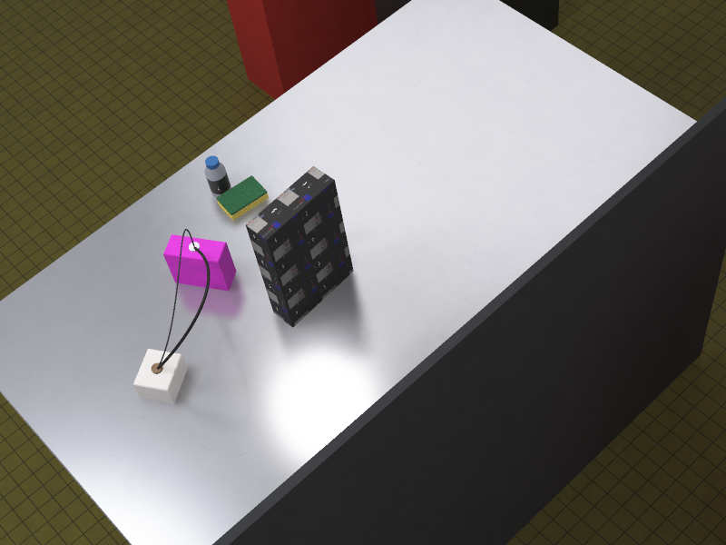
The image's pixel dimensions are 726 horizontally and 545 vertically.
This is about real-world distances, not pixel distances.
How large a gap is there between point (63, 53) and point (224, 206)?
6.523 ft

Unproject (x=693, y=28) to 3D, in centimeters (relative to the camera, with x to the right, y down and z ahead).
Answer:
(114.1, -84.0, 403.2)

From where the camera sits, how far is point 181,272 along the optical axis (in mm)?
2506

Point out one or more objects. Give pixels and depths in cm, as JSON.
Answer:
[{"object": "sponge", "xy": [242, 197], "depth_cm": 263.5}]

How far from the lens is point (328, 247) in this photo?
2.380m

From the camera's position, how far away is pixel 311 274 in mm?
2389

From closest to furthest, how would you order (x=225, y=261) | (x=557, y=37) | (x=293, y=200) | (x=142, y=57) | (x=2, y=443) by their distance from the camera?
(x=293, y=200) → (x=225, y=261) → (x=557, y=37) → (x=2, y=443) → (x=142, y=57)

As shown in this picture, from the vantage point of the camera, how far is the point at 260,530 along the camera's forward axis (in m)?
1.985

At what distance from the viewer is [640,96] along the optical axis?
2707 mm

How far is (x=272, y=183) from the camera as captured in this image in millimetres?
2682

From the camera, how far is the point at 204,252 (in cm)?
245.0

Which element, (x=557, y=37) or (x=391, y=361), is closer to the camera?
(x=391, y=361)

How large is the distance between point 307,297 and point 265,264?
0.530ft

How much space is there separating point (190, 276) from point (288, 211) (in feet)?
1.249

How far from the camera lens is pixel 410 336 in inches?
94.59

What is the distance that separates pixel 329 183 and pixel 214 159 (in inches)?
17.39

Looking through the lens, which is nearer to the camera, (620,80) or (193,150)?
(620,80)

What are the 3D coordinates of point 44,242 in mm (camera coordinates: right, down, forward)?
(-1037, -96, 3810)
